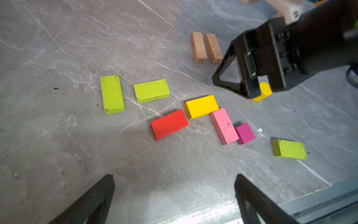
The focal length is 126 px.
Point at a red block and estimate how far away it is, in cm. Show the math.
Position in the image: (169, 124)
Endpoints: (153, 131), (185, 116)
Span in the image = √((185 − 153)² + (131 − 116)²) = 35 px
True span ≈ 6.1 cm
Distance from the camera = focal length × true span / span in the image = 126 × 6.1 / 35 = 22.0 cm
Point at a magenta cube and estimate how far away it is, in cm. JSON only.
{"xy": [245, 133], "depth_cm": 23.6}
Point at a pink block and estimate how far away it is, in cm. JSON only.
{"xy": [224, 125], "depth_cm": 23.3}
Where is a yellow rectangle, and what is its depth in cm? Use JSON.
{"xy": [201, 107], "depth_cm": 23.8}
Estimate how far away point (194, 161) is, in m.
0.214
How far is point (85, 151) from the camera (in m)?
0.186
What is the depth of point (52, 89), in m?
0.206
